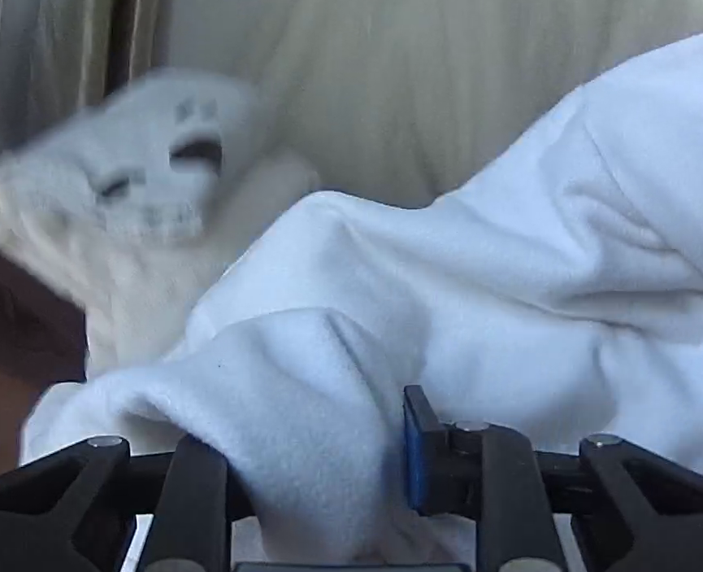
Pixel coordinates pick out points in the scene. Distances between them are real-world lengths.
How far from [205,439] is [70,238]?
1.098ft

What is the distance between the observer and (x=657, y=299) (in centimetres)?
17.0

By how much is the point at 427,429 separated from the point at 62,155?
0.412 m

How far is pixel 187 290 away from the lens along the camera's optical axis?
374 mm

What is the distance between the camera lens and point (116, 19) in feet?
3.682

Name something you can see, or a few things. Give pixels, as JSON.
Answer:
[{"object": "white fleece garment", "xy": [544, 259]}]

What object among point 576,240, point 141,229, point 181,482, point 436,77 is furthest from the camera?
point 436,77

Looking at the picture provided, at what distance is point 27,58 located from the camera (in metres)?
1.017

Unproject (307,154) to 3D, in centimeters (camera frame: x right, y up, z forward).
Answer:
(-7.1, 21.3, 96.8)

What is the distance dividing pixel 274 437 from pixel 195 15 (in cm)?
136.0

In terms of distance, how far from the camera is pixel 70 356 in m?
0.388

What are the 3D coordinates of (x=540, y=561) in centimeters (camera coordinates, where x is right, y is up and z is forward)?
(2.2, -3.2, 6.3)

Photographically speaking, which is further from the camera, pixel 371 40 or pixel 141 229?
pixel 371 40

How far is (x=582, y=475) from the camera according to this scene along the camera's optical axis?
0.291 ft

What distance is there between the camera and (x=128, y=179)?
0.403 metres

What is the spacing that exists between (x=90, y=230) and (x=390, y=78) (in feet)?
2.063

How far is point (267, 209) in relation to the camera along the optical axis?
1.580ft

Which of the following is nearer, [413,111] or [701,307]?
[701,307]
